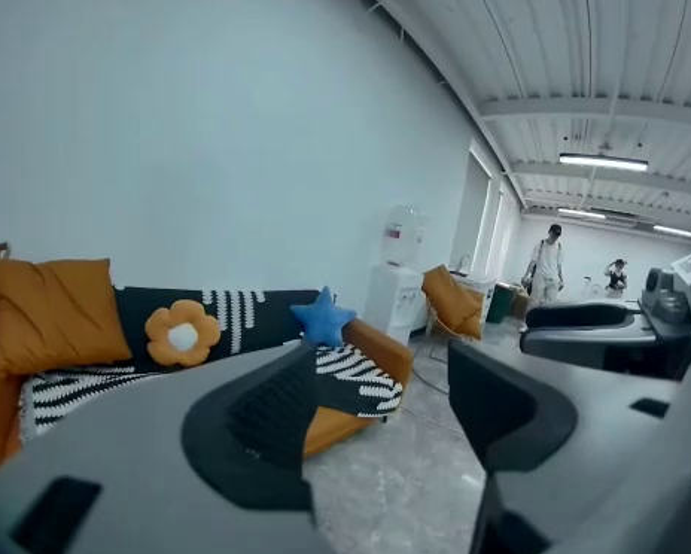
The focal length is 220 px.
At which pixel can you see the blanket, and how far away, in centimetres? <356, 377>, 98.2 centimetres
